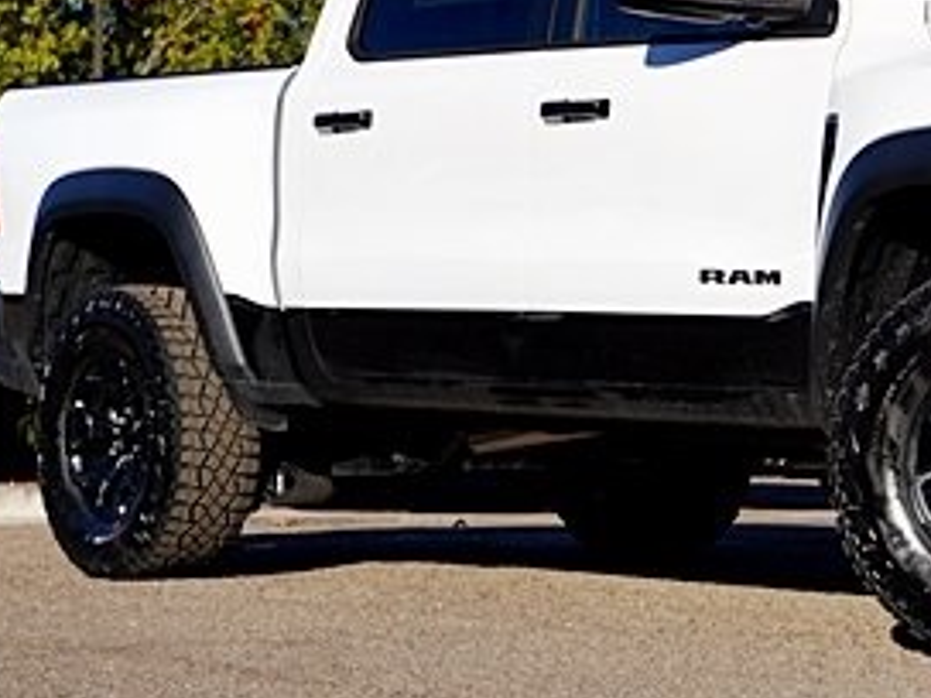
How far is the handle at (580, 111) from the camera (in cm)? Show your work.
Opposite edges: (539, 111), (610, 110)
Actual span ≈ 17.9 cm
Apparent span = √((610 − 539)² + (111 − 110)²) = 71 px
Focal length ≈ 3160 px
Depth = focal length × actual span / apparent span = 3160 × 17.9 / 71 = 796.7 cm
